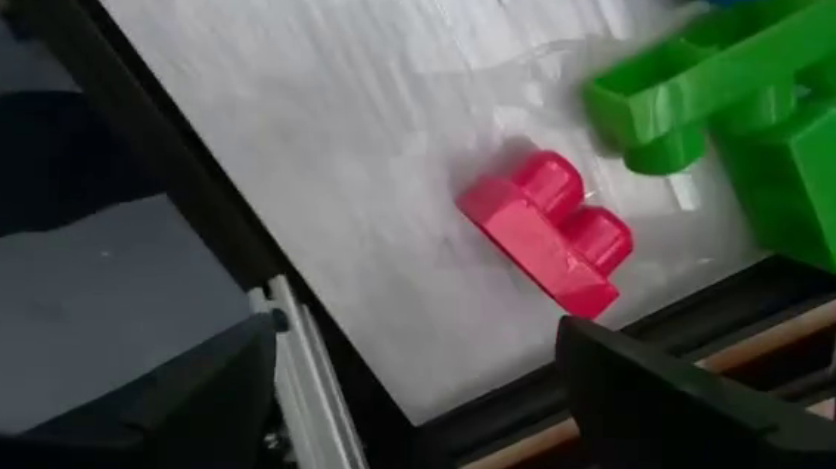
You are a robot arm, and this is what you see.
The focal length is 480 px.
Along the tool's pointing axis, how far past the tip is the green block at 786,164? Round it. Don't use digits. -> eight centimetres
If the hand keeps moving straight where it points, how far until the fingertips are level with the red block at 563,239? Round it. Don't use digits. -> eight centimetres
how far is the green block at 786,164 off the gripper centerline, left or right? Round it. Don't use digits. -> fourteen centimetres right
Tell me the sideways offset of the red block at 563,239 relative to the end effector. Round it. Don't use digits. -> six centimetres right
